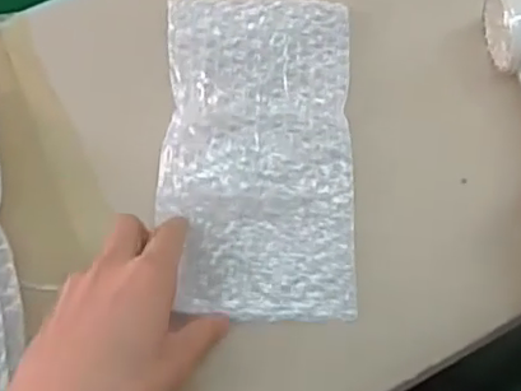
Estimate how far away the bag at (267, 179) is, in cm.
47.2
